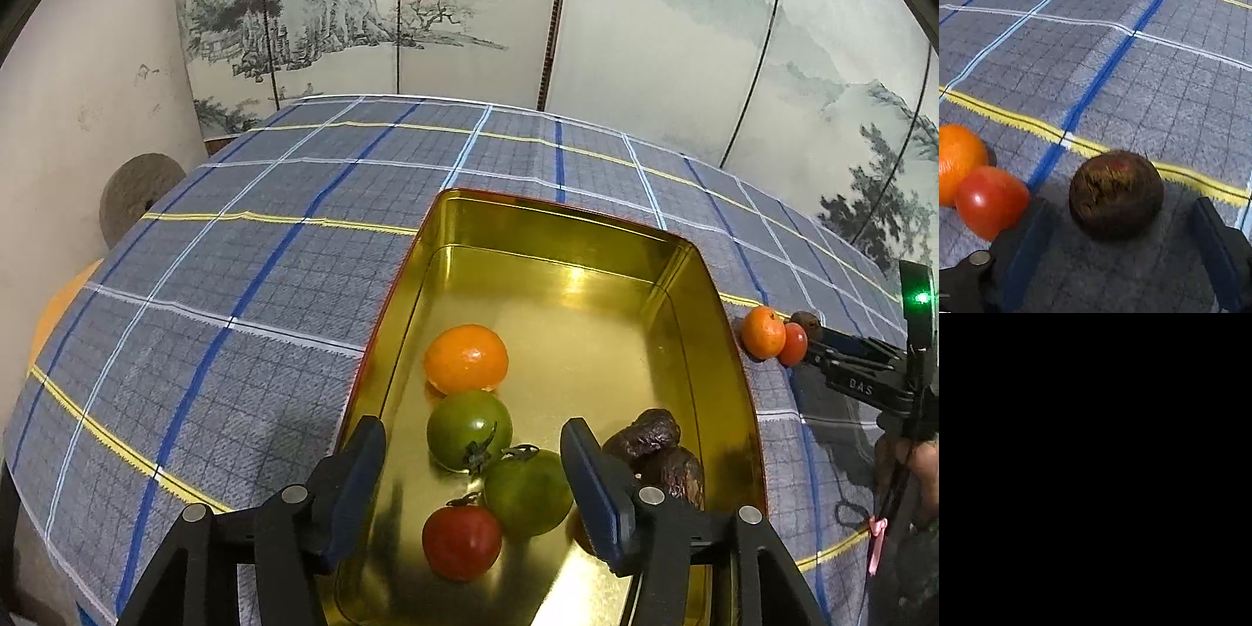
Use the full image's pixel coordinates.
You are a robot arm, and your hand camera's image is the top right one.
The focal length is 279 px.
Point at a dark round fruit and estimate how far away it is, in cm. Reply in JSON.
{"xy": [1115, 194], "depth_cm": 10.5}
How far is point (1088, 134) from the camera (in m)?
0.150
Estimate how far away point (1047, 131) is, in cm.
15.1
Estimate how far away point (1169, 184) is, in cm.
13.2
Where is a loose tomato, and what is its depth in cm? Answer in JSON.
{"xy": [991, 201], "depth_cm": 9.7}
